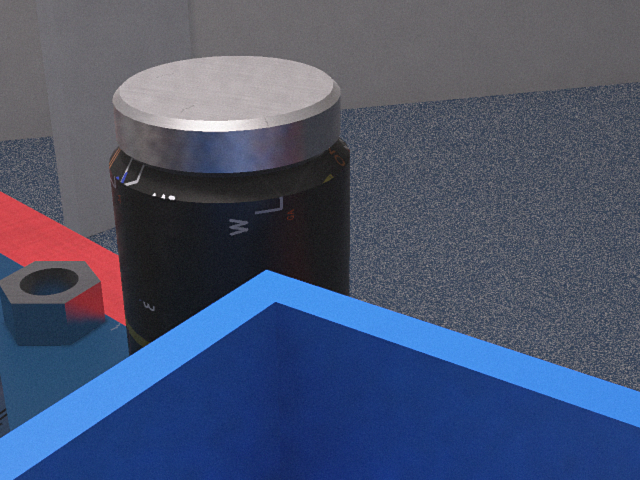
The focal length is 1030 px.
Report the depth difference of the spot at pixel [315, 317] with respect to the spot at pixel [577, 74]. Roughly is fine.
About -3426 mm.

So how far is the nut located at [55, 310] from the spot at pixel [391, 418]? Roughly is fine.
About 166 mm.

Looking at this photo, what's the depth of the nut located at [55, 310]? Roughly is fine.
About 354 mm.

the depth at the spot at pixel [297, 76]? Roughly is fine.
About 285 mm.

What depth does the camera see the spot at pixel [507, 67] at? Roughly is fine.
About 3574 mm.

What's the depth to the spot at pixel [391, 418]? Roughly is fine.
About 227 mm.

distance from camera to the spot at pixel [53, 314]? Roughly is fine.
About 354 mm.

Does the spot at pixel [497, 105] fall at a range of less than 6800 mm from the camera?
Yes.

